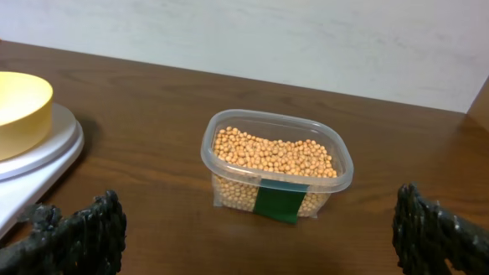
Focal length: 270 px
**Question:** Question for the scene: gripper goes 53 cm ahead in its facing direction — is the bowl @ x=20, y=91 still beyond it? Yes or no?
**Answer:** No.

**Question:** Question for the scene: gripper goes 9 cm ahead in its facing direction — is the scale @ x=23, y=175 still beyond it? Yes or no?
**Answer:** Yes.

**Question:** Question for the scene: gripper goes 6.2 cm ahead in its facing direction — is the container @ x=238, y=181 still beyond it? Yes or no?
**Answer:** Yes.

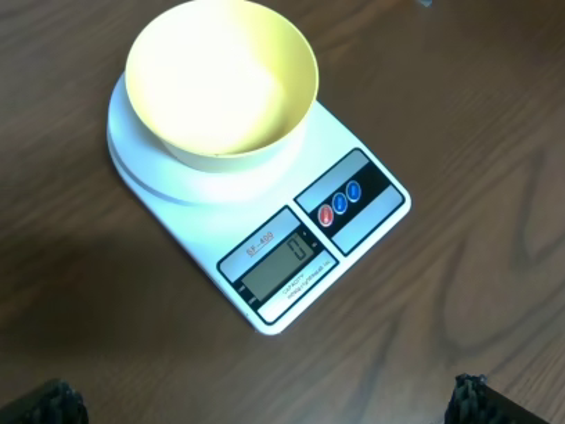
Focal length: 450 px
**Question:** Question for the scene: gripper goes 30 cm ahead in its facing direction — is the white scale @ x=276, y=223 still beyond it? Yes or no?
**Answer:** No.

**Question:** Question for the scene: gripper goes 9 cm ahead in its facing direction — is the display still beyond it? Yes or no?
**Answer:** Yes.

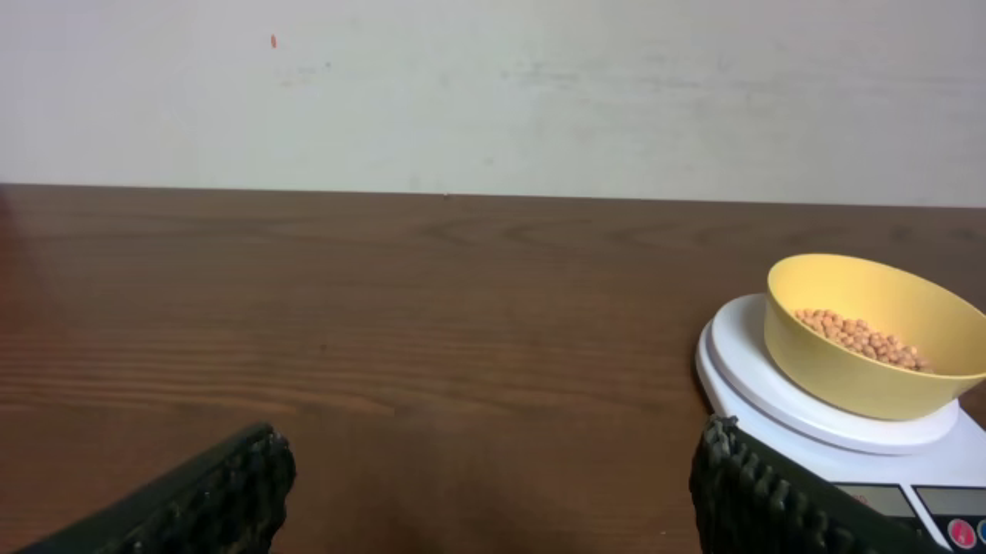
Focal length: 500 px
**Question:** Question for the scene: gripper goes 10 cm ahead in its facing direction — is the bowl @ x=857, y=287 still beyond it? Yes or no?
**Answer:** Yes.

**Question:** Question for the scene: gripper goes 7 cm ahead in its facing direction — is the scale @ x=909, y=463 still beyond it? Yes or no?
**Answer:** Yes.

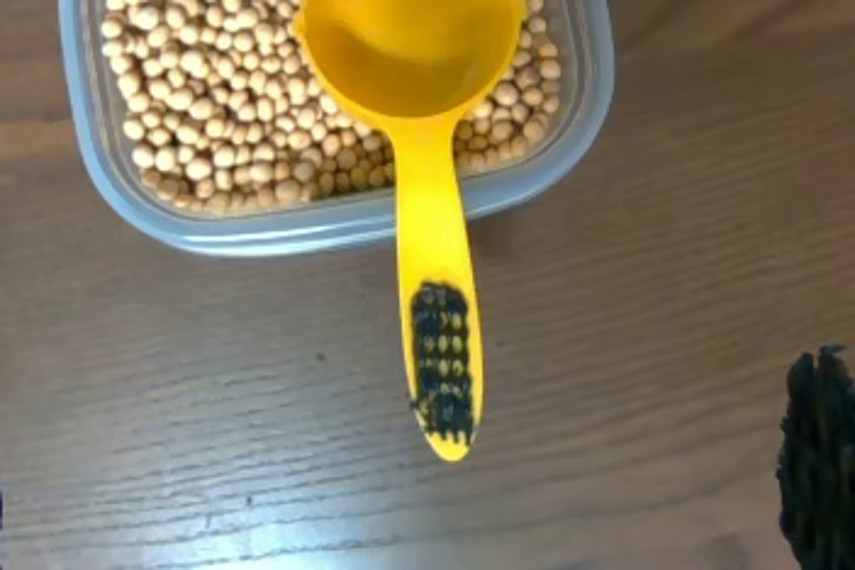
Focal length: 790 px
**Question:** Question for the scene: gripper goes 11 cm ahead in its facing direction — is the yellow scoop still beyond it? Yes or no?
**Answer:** Yes.

